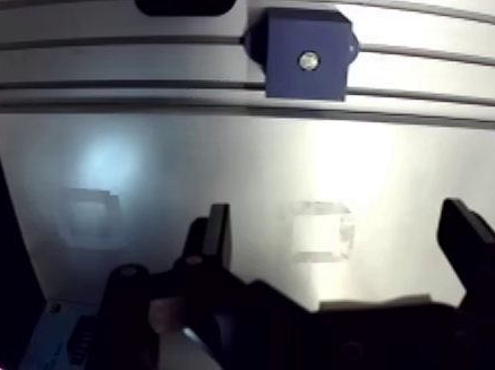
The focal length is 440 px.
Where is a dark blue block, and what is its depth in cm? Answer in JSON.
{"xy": [306, 31], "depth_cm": 36.4}
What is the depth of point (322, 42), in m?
0.369
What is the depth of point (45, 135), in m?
0.479
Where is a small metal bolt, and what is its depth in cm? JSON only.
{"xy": [309, 60], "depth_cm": 37.7}
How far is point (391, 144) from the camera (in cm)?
48.5
